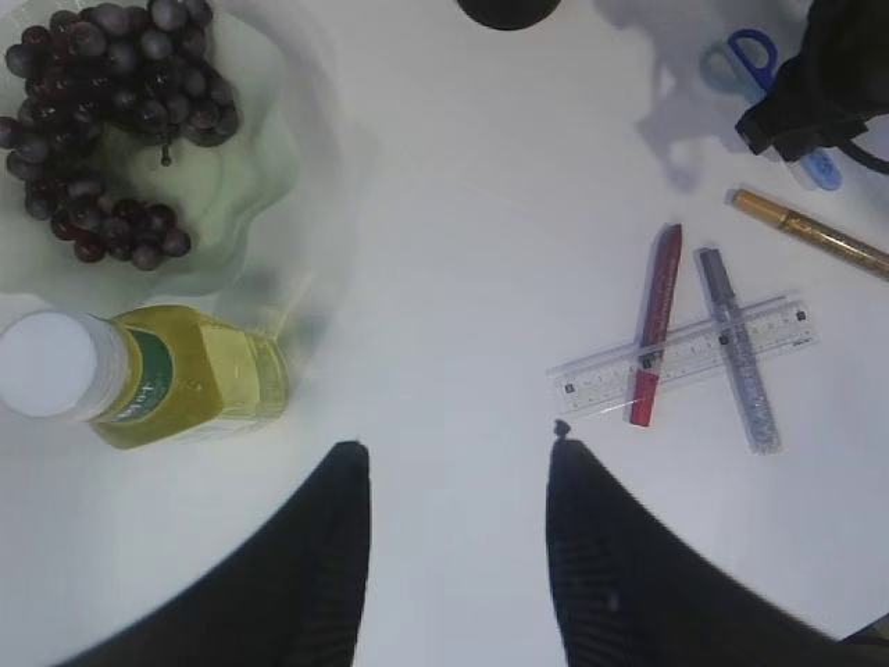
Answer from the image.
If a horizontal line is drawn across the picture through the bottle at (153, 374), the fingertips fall below it.
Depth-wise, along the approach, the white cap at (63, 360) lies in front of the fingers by 0.117 meters.
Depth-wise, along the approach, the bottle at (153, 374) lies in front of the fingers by 0.150 meters.
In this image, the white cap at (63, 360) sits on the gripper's left.
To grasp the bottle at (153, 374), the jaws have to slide left.
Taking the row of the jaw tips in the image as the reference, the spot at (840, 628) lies below it.
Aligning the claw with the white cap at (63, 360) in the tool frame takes 0.137 meters to the left and 0.030 meters down.
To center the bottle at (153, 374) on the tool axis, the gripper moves 0.122 meters to the left and 0.052 meters down.
